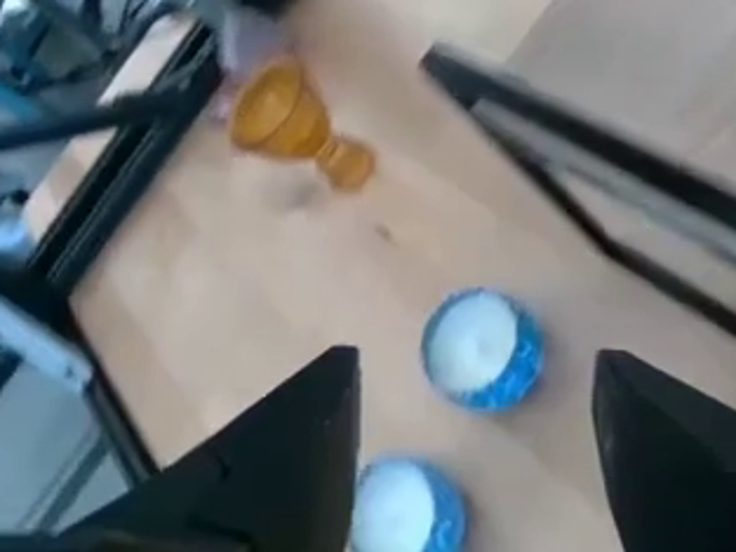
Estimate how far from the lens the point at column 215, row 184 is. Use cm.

around 64.9 centimetres

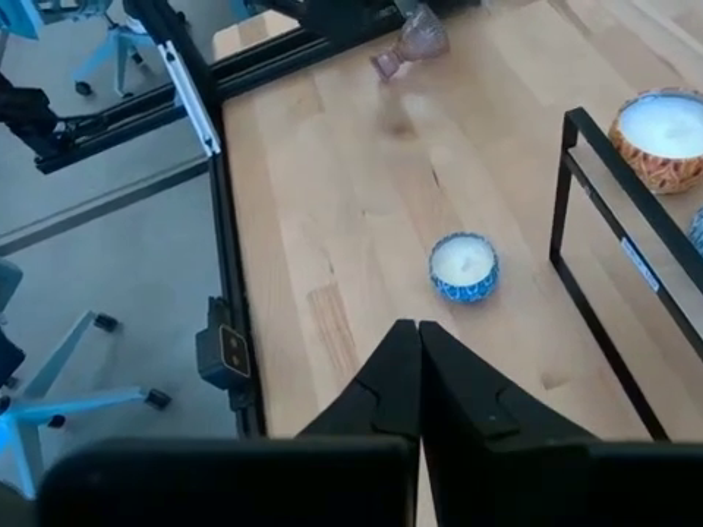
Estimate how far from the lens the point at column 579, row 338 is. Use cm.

around 39.1 centimetres

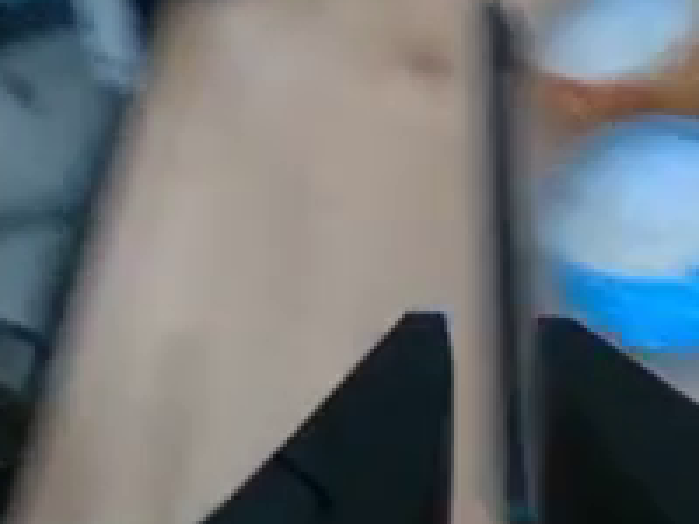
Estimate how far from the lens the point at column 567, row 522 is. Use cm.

around 9.0 centimetres

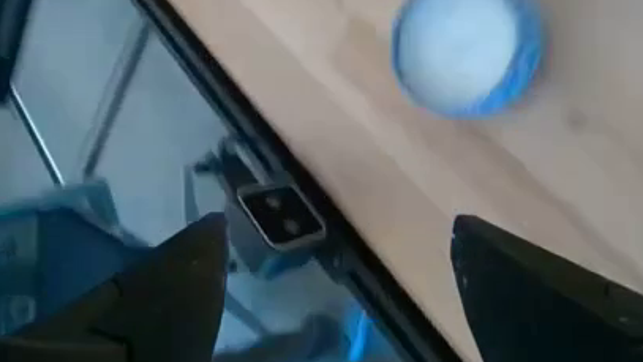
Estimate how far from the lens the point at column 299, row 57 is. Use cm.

around 31.7 centimetres

